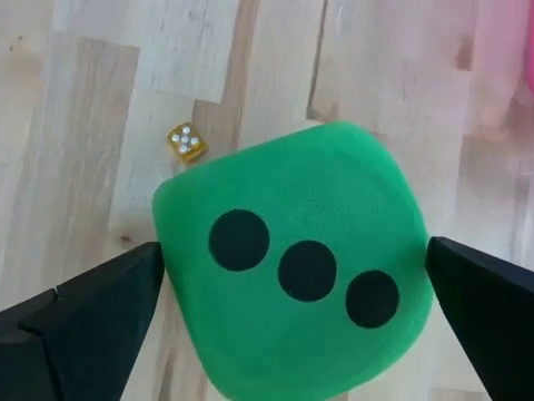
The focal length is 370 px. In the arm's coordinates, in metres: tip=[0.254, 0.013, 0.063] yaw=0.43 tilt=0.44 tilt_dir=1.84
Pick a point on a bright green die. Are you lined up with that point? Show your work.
Bright green die: pixel (294, 269)
Spot straight below the gripper: (305, 260)
Gap right in the picture ≈ -0.004 m
Gap up in the picture ≈ -0.001 m
Picture right, in the arm's axes = (cos(yaw), sin(yaw)) = (cos(0.43), sin(0.43)) = (0.909, 0.417)
Picture up, in the arm's axes = (-sin(yaw), cos(yaw)) = (-0.417, 0.909)
Move = gap right × picture right + gap up × picture up = -0.004 × (0.909, 0.417) + (-0.001) × (-0.417, 0.909) = (-0.003, -0.003) m
Target = tip + move = (0.254, 0.013) + (-0.003, -0.003) = (0.251, 0.010) m
Length of the move = √((-0.003)² + (-0.003)²) = 0.004 m
Lined up (within 0.02 m)? 0.004 < 0.02, so yes
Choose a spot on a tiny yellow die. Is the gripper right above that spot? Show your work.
Tiny yellow die: pixel (184, 142)
Spot straight below the gripper: (305, 260)
Gap right in the picture ≈ -0.046 m
Gap up in the picture ≈ 0.049 m
Picture right, in the arm's axes = (cos(yaw), sin(yaw)) = (cos(0.43), sin(0.43)) = (0.909, 0.417)
Picture up, in the arm's axes = (-sin(yaw), cos(yaw)) = (-0.417, 0.909)
Move = gap right × picture right + gap up × picture up = -0.046 × (0.909, 0.417) + 0.049 × (-0.417, 0.909) = (-0.062, 0.025) m
Target = tip + move = (0.254, 0.013) + (-0.062, 0.025) = (0.192, 0.038) m
Length of the move = √((-0.062)² + 0.025²) = 0.067 m
Lined up (within 0.02 m)? 0.067 ≥ 0.02, so no
